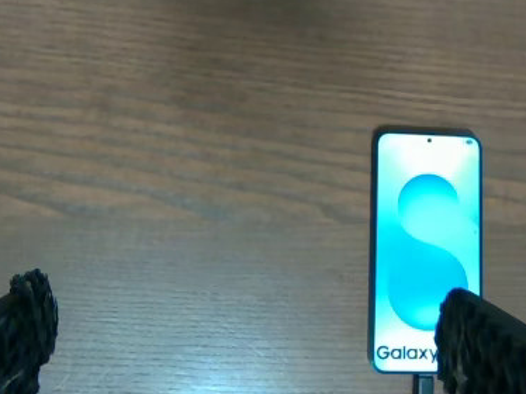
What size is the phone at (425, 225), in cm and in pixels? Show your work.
Actual span ~ 16.0 cm
Edges: (423, 371), (428, 128)
Span in pixels = sqrt((428 - 423)**2 + (371 - 128)**2) = 243 px
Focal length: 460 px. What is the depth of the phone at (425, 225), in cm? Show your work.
Distance = focal length * actual span / span in pixels = 460 * 16.0 / 243 = 30.3 cm
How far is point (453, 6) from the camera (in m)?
0.33
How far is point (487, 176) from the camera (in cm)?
31.8
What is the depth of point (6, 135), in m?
0.29
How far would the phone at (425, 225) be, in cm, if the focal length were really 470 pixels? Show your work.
Distance = focal length * actual span / span in pixels = 470 * 16.0 / 243 = 30.9 cm
